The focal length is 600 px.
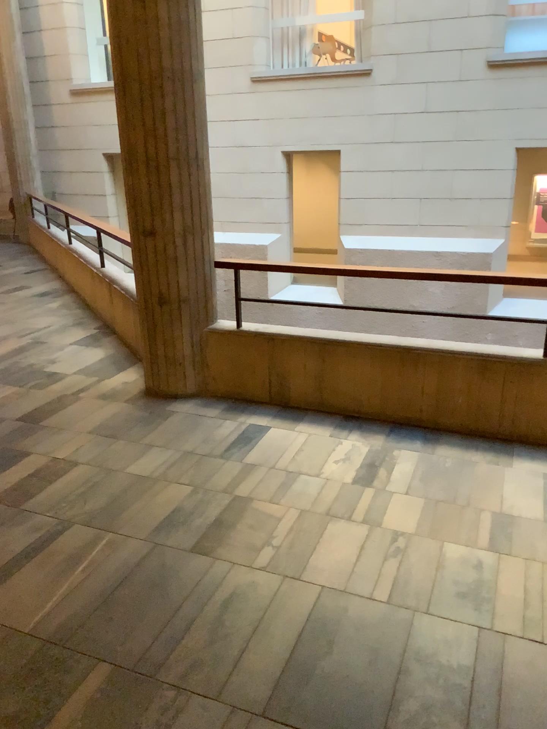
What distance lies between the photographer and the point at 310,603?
2.23 metres

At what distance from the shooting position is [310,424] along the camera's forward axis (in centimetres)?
369

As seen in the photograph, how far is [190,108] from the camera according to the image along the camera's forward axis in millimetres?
3543

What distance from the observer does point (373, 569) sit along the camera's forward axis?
2398mm

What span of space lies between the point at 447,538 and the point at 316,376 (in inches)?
57.9

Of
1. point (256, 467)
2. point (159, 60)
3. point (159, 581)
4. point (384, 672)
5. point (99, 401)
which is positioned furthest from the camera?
point (99, 401)

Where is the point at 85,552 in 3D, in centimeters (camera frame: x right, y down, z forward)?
(-78, 82, 254)

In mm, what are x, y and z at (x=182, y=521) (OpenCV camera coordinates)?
(-408, 747, 2742)

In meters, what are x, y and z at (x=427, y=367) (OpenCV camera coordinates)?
(0.91, 0.06, 3.54)

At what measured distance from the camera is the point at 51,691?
1894mm

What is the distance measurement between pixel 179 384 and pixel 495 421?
202 cm

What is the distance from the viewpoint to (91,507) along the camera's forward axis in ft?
9.38

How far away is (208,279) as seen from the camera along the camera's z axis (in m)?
3.95

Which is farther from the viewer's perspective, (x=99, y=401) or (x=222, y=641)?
(x=99, y=401)

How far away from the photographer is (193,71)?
11.5 feet

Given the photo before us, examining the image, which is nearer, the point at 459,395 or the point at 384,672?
the point at 384,672

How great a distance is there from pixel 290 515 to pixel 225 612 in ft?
2.18

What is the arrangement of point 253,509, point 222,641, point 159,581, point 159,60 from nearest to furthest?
point 222,641
point 159,581
point 253,509
point 159,60

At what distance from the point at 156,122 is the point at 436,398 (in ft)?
7.56

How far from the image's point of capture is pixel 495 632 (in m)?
2.08

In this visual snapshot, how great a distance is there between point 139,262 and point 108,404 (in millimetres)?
970

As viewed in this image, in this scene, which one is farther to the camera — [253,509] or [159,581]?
[253,509]

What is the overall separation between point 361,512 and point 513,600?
76 cm
